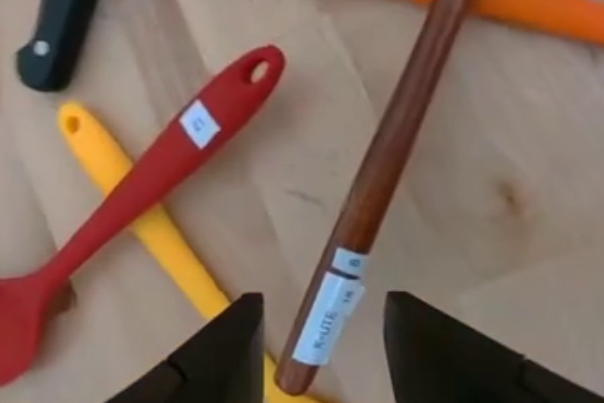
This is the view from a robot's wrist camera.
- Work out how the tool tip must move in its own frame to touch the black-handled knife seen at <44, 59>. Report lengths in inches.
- 3.8 in to the left, 1.6 in up, 4.6 in forward
